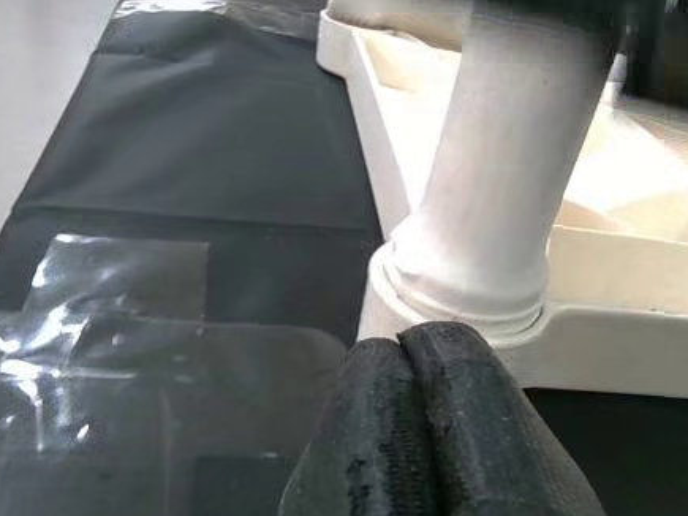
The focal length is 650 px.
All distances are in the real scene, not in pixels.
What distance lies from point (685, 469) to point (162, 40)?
0.42m

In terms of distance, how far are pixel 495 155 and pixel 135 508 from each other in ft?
0.45

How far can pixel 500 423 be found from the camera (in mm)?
66

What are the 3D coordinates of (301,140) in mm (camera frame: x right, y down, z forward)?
(-24, -70, 377)

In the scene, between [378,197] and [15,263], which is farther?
[378,197]

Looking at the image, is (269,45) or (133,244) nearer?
(133,244)

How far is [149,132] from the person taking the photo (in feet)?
1.16

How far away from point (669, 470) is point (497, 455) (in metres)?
0.18

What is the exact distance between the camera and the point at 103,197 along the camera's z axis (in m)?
0.29

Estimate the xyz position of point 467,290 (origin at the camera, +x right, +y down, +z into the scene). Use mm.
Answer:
(37, 9, 187)

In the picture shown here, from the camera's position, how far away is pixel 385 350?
0.08 metres

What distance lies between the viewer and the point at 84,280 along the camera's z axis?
0.24m

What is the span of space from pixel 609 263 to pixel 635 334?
0.03 m

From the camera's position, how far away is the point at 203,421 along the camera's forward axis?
0.20 metres

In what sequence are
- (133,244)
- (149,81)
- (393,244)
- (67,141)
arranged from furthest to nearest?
(149,81)
(67,141)
(133,244)
(393,244)

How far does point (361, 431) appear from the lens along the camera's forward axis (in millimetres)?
68

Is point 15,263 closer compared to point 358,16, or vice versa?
point 15,263

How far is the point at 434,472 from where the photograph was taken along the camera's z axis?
0.07 meters

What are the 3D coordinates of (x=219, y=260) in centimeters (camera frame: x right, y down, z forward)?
(-5.2, 0.1, 26.8)

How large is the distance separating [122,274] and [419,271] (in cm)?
12.4

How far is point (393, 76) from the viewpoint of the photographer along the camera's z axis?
16.68 inches

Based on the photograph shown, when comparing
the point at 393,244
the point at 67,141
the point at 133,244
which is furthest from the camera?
the point at 67,141

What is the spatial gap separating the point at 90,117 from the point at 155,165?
60mm
